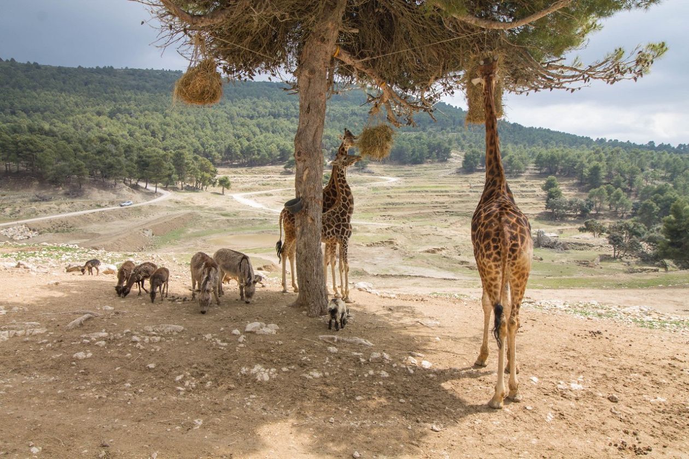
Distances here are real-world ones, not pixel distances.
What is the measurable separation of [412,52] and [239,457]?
27.4 ft

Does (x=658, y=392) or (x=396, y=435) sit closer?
(x=396, y=435)

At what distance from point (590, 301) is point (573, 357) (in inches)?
260

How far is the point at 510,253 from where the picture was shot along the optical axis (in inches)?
219

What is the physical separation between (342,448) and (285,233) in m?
7.00

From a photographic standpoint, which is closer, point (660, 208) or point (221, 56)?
point (221, 56)

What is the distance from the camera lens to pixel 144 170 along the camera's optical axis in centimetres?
5406

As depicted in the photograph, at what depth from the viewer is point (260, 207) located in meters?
52.4

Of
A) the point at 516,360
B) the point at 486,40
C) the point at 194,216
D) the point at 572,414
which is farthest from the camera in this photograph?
the point at 194,216

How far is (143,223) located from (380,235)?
19.5m

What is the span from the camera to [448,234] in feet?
119

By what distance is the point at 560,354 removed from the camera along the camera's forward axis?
7480mm

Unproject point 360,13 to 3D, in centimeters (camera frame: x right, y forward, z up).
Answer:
(32, 898, 445)

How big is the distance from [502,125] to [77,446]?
11054 millimetres

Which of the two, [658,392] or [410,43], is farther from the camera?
[410,43]

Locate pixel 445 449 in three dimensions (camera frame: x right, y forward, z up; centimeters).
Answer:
(104, 450, -228)

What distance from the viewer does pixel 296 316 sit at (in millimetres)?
8133

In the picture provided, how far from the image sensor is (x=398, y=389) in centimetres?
574

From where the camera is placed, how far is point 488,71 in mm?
7004

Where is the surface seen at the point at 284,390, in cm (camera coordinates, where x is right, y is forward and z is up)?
(-75, 541, -200)

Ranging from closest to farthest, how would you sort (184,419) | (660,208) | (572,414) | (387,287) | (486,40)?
(184,419)
(572,414)
(486,40)
(387,287)
(660,208)

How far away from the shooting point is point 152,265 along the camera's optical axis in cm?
936

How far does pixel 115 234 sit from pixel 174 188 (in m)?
31.4
